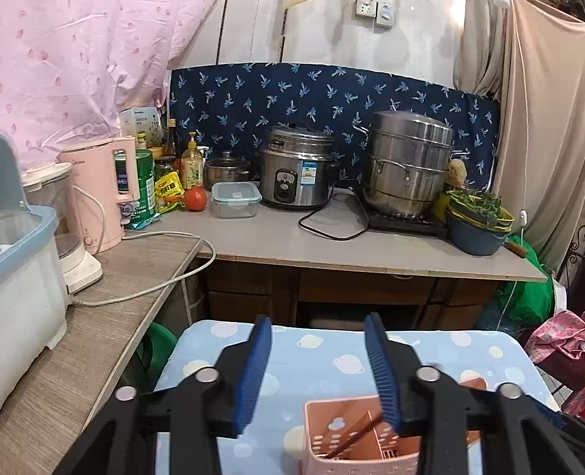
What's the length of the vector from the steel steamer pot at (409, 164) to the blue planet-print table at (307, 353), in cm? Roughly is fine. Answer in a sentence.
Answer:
The real-world distance between the steel steamer pot at (409, 164) and the blue planet-print table at (307, 353) is approximately 59cm.
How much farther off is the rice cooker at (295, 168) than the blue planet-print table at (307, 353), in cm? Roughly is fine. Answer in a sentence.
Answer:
The depth gap between the blue planet-print table at (307, 353) and the farther rice cooker at (295, 168) is 42cm.
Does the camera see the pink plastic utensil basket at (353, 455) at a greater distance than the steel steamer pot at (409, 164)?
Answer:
no
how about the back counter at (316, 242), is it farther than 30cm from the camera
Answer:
yes
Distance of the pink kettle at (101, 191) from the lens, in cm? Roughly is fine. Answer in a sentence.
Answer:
The z-distance from the camera to the pink kettle at (101, 191) is 52cm.
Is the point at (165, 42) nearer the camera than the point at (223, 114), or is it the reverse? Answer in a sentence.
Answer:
Between the point at (165, 42) and the point at (223, 114), the lens is nearest to the point at (165, 42).
